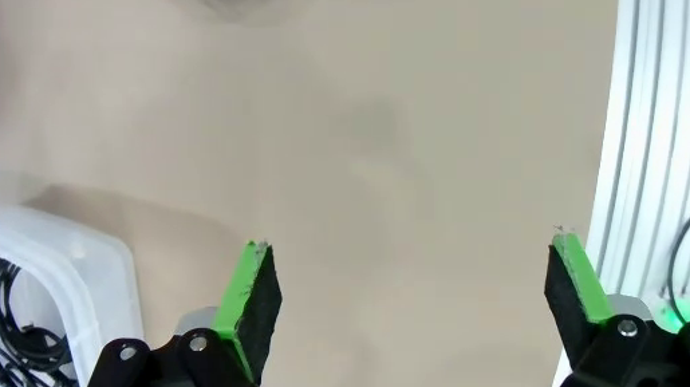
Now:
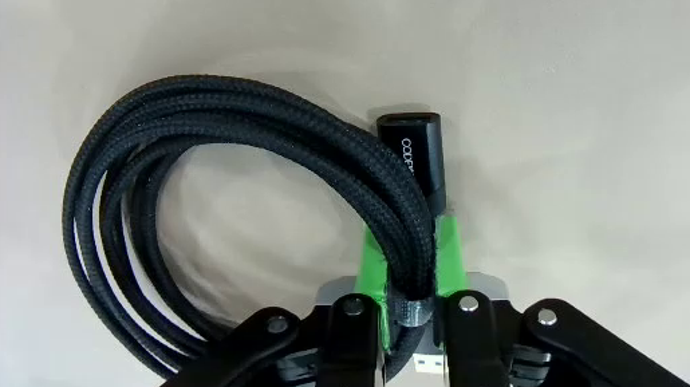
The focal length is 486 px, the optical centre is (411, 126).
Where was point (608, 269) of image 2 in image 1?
out of view
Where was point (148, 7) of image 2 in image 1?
out of view
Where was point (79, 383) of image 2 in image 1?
[101, 38]
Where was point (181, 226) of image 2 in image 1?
out of view
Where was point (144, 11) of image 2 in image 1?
out of view
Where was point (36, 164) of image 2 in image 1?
out of view
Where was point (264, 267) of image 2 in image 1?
out of view
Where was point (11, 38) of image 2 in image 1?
out of view
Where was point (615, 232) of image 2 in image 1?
out of view
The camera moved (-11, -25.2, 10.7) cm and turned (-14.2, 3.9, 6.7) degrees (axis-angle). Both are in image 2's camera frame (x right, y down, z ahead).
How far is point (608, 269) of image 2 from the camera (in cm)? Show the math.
In image 1: out of view, so can't triangulate
Estimated depth ~ 16.8 cm
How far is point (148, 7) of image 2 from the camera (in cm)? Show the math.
In image 1: out of view, so can't triangulate
Estimated depth ~ 12.5 cm
